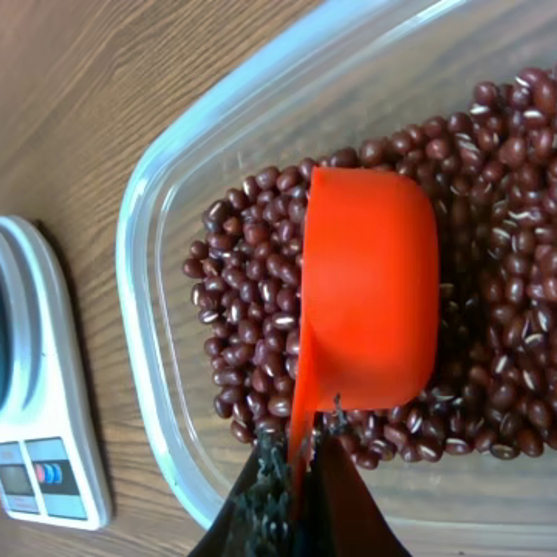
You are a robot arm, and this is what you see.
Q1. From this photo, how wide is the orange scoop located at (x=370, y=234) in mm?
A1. Probably around 31mm.

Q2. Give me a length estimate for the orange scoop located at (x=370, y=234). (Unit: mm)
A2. That's around 57mm.

